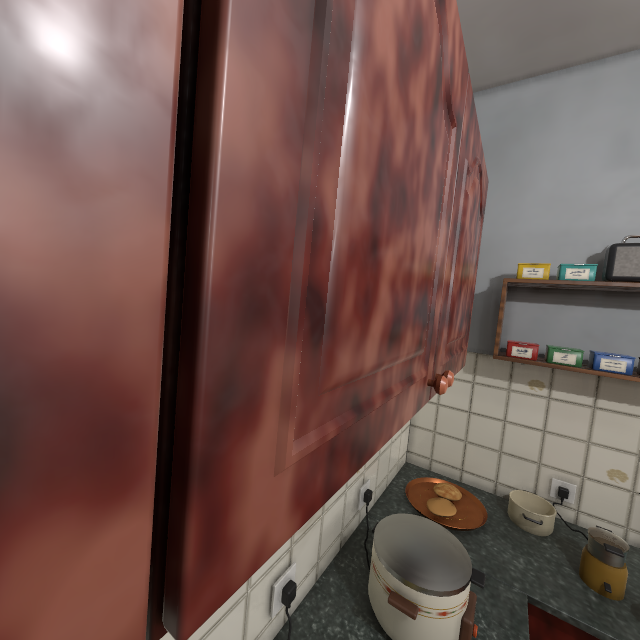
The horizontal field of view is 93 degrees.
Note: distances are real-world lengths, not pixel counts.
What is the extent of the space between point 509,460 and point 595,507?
32.8 cm

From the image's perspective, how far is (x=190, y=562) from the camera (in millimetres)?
140

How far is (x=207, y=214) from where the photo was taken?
128 millimetres

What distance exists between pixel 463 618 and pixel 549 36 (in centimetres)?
196.7

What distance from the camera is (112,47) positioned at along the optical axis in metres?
0.09

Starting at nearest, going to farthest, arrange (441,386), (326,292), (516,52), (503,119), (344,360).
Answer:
(326,292)
(344,360)
(441,386)
(516,52)
(503,119)

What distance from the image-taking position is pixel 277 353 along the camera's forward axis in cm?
17.5

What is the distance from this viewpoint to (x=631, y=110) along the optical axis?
1.20 meters

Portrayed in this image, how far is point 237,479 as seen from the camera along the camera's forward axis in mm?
159

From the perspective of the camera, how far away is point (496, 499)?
1415 mm

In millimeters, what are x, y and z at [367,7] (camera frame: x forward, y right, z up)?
(204, 32, 213)

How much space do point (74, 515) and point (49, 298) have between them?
7.1 centimetres

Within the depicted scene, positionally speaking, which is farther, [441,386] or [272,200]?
[441,386]

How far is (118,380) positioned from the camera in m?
0.10

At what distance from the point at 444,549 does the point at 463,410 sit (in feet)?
2.72

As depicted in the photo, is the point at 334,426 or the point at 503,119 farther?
the point at 503,119

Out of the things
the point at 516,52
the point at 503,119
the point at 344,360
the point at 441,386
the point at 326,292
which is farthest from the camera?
the point at 503,119

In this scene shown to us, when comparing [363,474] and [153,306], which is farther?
[363,474]

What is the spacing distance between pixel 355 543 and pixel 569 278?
4.210 ft

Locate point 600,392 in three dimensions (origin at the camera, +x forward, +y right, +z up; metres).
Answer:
(1.248, 1.166, -0.301)

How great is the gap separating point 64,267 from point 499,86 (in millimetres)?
1986

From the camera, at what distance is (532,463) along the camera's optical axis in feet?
4.51

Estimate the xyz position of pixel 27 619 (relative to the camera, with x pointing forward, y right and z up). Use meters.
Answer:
(0.091, -0.088, -0.090)
